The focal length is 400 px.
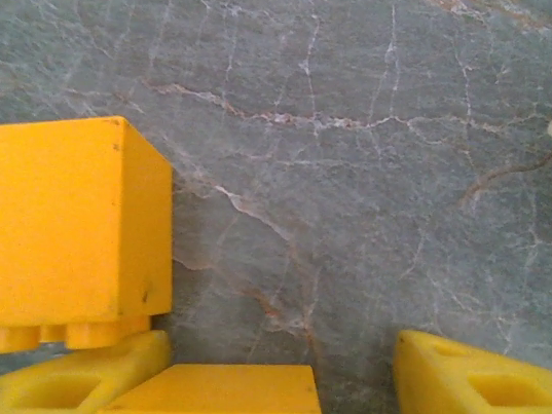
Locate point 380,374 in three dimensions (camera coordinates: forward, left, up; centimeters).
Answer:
(9.4, -2.5, -3.9)

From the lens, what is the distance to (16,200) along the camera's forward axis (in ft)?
0.246

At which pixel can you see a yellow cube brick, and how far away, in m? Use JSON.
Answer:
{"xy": [52, 234], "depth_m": 0.073}

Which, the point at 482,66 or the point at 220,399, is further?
the point at 482,66

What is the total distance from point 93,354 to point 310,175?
0.209 feet

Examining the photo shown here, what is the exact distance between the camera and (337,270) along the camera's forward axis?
100mm

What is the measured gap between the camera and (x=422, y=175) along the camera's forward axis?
0.339 feet

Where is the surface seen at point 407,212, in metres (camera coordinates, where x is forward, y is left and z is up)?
(0.102, -0.033, -0.001)

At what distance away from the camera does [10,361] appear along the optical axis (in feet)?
0.327

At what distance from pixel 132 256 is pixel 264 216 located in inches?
1.44

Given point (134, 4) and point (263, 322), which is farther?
point (134, 4)

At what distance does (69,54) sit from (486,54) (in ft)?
0.391

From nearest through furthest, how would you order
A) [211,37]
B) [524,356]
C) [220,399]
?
[220,399] → [524,356] → [211,37]

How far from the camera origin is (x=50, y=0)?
0.121 m

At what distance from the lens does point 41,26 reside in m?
0.119

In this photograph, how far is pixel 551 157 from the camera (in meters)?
0.102

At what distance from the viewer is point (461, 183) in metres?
0.102

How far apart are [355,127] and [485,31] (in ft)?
0.156
